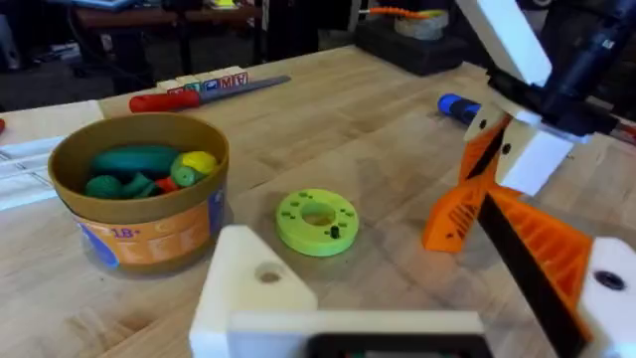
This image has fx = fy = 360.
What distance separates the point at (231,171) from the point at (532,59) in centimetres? 33.7 cm.
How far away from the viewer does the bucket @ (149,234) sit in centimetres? 28.0 cm.
